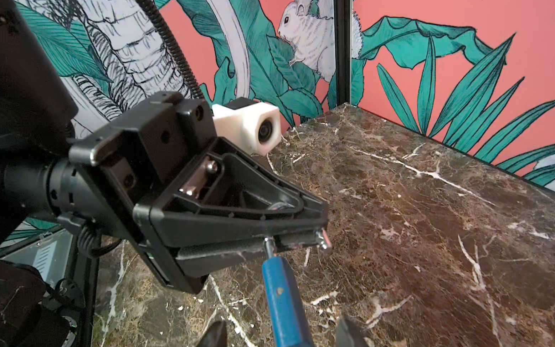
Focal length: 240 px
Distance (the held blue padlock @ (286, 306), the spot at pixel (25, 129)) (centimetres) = 15.4
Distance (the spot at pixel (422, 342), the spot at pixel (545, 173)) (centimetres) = 36.5
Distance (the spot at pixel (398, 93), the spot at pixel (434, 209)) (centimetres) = 31.9
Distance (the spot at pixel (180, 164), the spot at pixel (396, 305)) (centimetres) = 30.5
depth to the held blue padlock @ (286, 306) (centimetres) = 8.8
